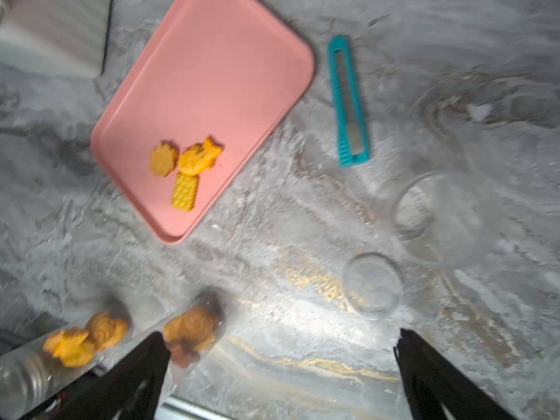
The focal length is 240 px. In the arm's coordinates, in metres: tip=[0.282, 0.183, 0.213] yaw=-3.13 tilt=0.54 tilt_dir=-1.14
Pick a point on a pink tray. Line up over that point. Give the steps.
Pink tray: pixel (221, 73)
Spot straight below the gripper: (324, 258)
Offset right in the picture ≈ -0.137 m
Offset up in the picture ≈ 0.227 m
Picture right, in the arm's axes = (cos(yaw), sin(yaw)) = (cos(-3.13), sin(-3.13)) = (-1.000, -0.012)
Picture up, in the arm's axes = (-sin(yaw), cos(yaw)) = (0.012, -1.000)
Move = offset right × picture right + offset up × picture up = -0.137 × (-1.000, -0.012) + 0.227 × (0.012, -1.000) = (0.140, -0.225) m
Goal = tip + move = (0.282, 0.183) + (0.140, -0.225) = (0.422, -0.042) m
Distance to move = √(0.140² + (-0.225)²) = 0.265 m
Lined up before the move (within 0.02 m)? 0.265 ≥ 0.02, so no
